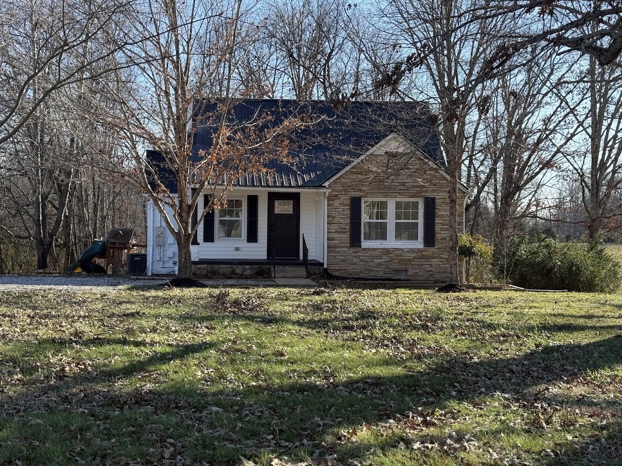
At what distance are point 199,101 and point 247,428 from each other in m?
10.8

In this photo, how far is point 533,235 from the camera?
20.0m

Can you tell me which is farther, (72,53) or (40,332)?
(72,53)

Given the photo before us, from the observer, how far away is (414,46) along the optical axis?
10484mm

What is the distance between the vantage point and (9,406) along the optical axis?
17.0 feet

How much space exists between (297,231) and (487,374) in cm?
1259

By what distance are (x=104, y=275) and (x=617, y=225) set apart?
21.2 metres

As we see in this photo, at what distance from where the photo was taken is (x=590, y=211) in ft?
77.1

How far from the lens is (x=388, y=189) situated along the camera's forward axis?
1803cm

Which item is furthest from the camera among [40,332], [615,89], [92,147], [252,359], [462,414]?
[92,147]

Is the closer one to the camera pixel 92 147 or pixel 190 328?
pixel 190 328

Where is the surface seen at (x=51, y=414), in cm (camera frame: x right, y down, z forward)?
(-223, 156, 498)

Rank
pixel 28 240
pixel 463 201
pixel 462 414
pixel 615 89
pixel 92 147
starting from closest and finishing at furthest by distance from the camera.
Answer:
pixel 462 414 → pixel 615 89 → pixel 92 147 → pixel 463 201 → pixel 28 240

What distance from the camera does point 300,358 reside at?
6992mm

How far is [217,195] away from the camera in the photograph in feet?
60.3

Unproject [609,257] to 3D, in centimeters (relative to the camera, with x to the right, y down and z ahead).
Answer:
(966, 81, 1878)

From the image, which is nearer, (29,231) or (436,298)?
(436,298)

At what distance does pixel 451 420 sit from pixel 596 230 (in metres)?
20.6

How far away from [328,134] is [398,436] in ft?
44.4

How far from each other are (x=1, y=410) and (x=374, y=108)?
14.3m

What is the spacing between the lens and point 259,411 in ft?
16.8

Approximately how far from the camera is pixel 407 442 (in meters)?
4.44

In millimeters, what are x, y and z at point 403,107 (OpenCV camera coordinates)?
(2438, -3313, 15305)
